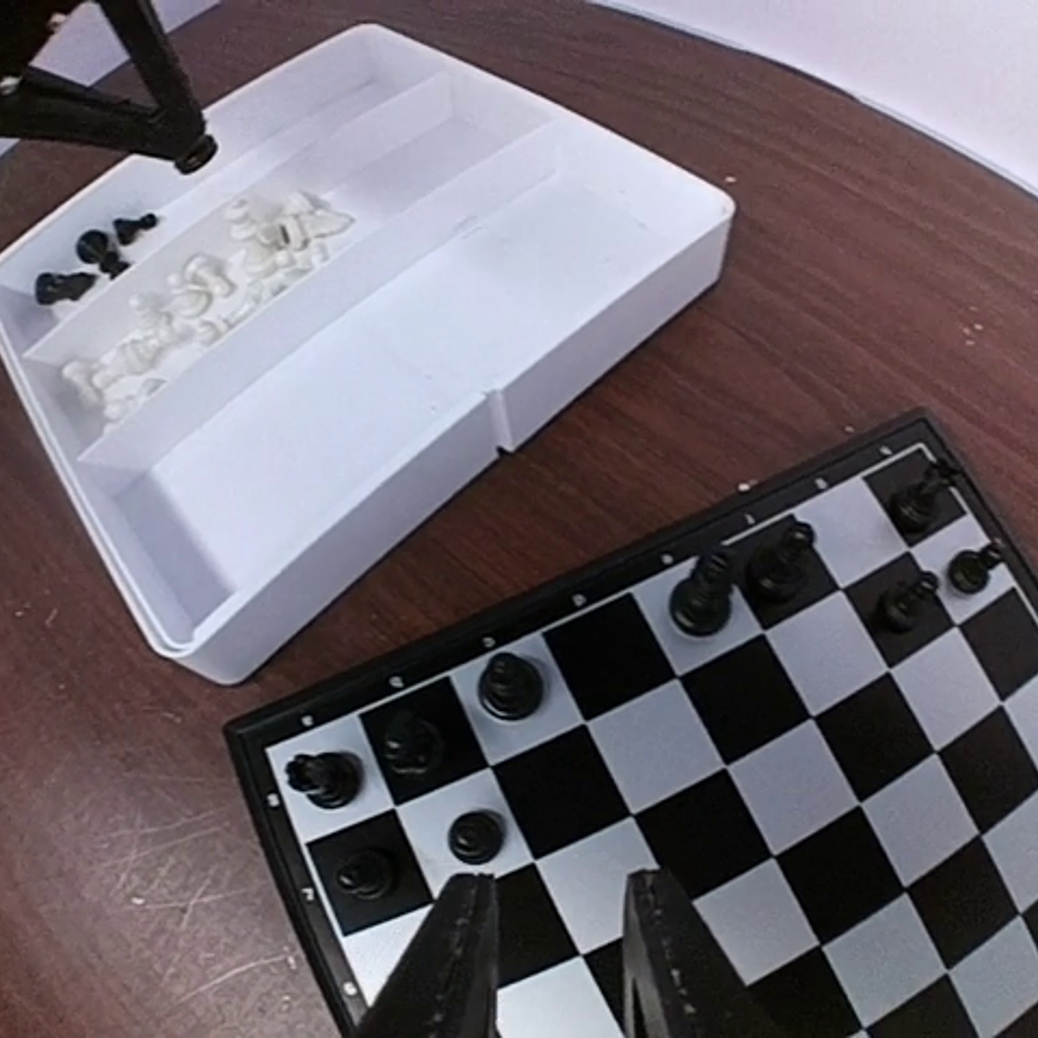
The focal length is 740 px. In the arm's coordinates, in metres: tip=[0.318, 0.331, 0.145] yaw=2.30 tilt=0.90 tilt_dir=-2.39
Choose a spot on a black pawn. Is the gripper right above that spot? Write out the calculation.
Black pawn: at (699, 604)
Spot straight below the gripper: (575, 889)
Gap right in the image ≈ 0.040 m
Gap up in the image ≈ 0.082 m
Image right, in the arm's axes = (cos(yaw), sin(yaw)) = (cos(2.30), sin(2.30)) = (-0.666, 0.746)
Image up, in the arm's axes = (-sin(yaw), cos(yaw)) = (-0.746, -0.666)
Move = gap right * image right + gap up * image up = 0.040 * (-0.666, 0.746) + 0.082 * (-0.746, -0.666) = (-0.088, -0.025) m
Goal = tip + move = (0.318, 0.331) + (-0.088, -0.025) = (0.230, 0.306) m
Distance to move = sqrt((-0.088)^2 + (-0.025)^2) = 0.091 m
Lined up (within 0.02 m)? 0.091 >= 0.02, so no
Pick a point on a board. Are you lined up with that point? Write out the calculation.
Board: at (915, 833)
Spot straight below the gripper: (575, 889)
Gap right in the image ≈ 0.105 m
Gap up in the image ≈ 0.007 m
Image right, in the arm's axes = (cos(yaw), sin(yaw)) = (cos(2.30), sin(2.30)) = (-0.666, 0.746)
Image up, in the arm's axes = (-sin(yaw), cos(yaw)) = (-0.746, -0.666)
Move = gap right * image right + gap up * image up = 0.105 * (-0.666, 0.746) + 0.007 * (-0.746, -0.666) = (-0.075, 0.074) m
Goal = tip + move = (0.318, 0.331) + (-0.075, 0.074) = (0.243, 0.405) m
Distance to move = sqrt((-0.075)^2 + 0.074^2) = 0.105 m
Lined up (within 0.02 m)? 0.105 >= 0.02, so no
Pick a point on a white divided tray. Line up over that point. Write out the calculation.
White divided tray: at (517, 247)
Spot straight below the gripper: (575, 889)
Gap right in the image ≈ -0.018 m
Gap up in the image ≈ 0.262 m
Image right, in the arm's axes = (cos(yaw), sin(yaw)) = (cos(2.30), sin(2.30)) = (-0.666, 0.746)
Image up, in the arm's axes = (-sin(yaw), cos(yaw)) = (-0.746, -0.666)
Move = gap right * image right + gap up * image up = -0.018 * (-0.666, 0.746) + 0.262 * (-0.746, -0.666) = (-0.183, -0.188) m
Goal = tip + move = (0.318, 0.331) + (-0.183, -0.188) = (0.135, 0.143) m
Distance to move = sqrt((-0.183)^2 + (-0.188)^2) = 0.262 m
Lined up to begin with (within 0.02 m)? 0.262 >= 0.02, so no
